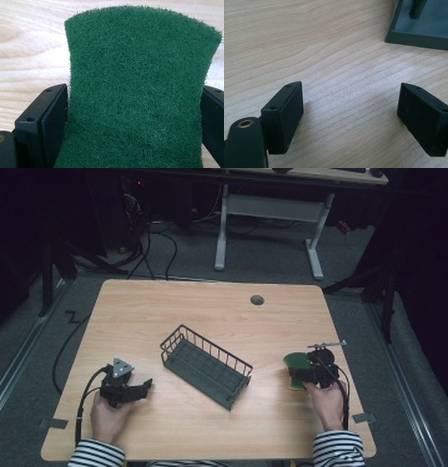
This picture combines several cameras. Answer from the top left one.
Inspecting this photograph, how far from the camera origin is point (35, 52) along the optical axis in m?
0.168

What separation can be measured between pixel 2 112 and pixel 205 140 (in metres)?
0.143

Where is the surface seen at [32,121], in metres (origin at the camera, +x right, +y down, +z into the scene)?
(-0.026, 0.012, 0.067)

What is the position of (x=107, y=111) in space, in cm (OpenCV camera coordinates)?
(-0.2, 1.2, 9.0)

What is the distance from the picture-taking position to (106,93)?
0.299ft

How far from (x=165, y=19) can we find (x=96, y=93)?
0.046 metres

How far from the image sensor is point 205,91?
0.091 m

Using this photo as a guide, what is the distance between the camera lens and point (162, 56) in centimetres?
9.1

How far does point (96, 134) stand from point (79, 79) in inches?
1.05

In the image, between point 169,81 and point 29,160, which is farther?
point 169,81

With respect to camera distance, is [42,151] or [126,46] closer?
[42,151]

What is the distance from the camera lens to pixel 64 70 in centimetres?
16.2

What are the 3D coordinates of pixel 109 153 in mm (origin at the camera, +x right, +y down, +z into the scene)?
(-1, 30, 87)

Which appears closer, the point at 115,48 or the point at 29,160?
the point at 29,160

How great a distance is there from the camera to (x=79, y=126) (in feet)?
0.303

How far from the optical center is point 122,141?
0.286 ft

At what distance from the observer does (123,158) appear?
0.283 feet

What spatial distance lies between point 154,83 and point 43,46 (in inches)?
4.47

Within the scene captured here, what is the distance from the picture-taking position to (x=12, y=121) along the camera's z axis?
0.503 ft

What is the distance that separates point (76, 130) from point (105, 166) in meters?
0.020

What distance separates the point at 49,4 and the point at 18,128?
0.472 ft
